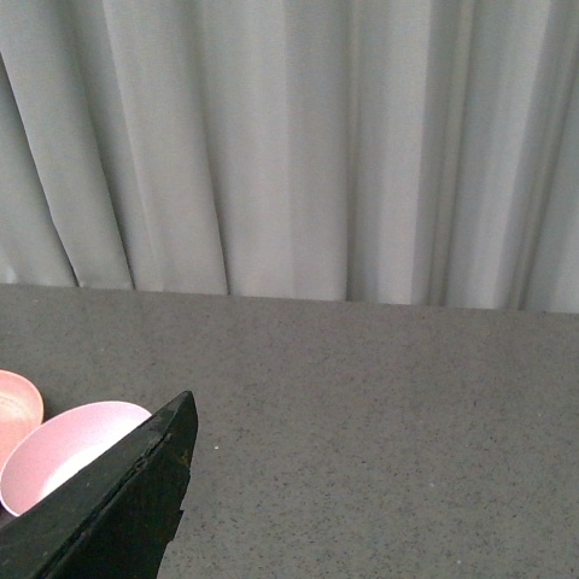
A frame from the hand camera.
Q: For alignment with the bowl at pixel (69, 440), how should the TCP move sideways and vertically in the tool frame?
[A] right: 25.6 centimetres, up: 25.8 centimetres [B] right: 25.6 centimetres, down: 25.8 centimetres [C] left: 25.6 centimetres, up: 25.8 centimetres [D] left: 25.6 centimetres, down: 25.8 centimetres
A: D
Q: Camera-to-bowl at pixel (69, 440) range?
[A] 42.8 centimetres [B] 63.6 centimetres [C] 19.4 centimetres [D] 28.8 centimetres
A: A
